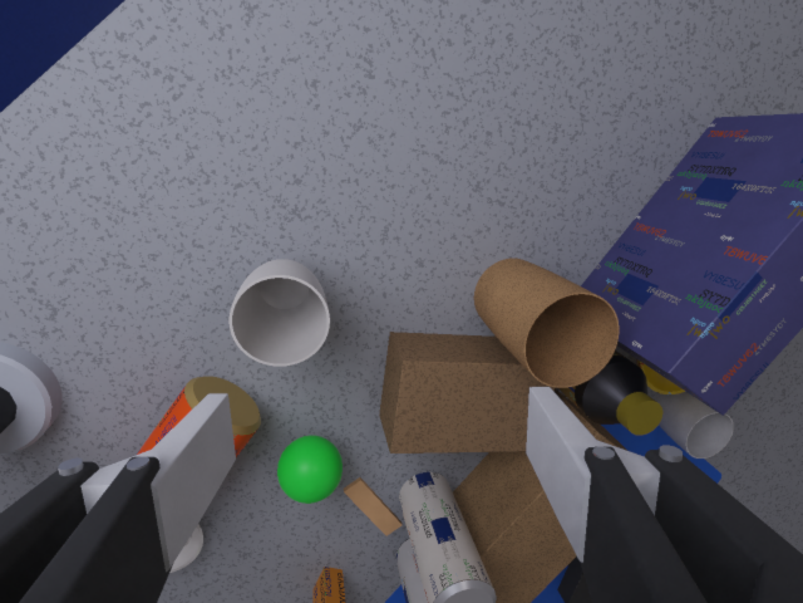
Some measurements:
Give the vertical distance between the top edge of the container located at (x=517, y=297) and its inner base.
about 10.2 centimetres
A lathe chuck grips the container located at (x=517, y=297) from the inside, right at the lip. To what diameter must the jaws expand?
about 7.1 centimetres
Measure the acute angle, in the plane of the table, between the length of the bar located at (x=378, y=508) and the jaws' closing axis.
about 58 degrees
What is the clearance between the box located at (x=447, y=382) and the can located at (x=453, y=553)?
about 6.3 centimetres
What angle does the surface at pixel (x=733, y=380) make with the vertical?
about 90 degrees
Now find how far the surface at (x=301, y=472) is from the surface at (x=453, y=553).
about 13.9 centimetres
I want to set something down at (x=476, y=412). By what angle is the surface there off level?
about 0 degrees
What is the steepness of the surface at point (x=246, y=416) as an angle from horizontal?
about 90 degrees
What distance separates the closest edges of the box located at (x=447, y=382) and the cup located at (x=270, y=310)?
about 6.8 centimetres
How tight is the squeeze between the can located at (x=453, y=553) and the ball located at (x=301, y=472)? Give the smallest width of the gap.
about 7.5 centimetres
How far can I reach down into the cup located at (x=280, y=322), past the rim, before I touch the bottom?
about 8.1 centimetres
